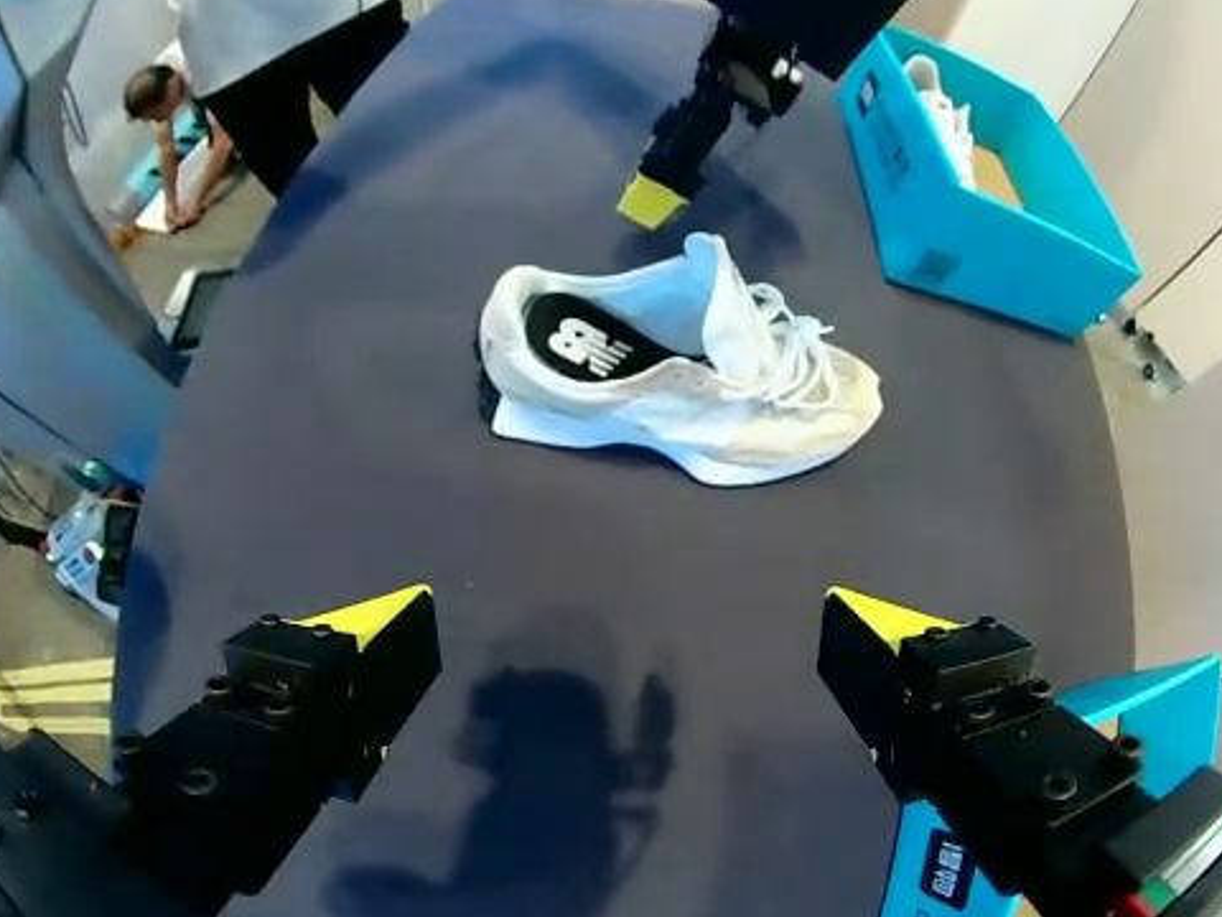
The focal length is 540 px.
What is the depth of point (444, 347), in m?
0.41
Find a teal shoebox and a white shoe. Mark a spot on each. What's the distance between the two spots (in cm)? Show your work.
Teal shoebox: pixel (978, 210), depth ≈ 37.7 cm
White shoe: pixel (729, 390), depth ≈ 31.5 cm
Offset across the image ≈ 29.6 cm
Depth offset = 37.7 - 31.5 = 6.2 cm
Straight-line distance = √(offset across the image² + depth offset²) = √(29.6² + 6.2²) = 30.2 cm
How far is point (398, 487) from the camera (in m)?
0.35
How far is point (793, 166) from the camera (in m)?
0.55
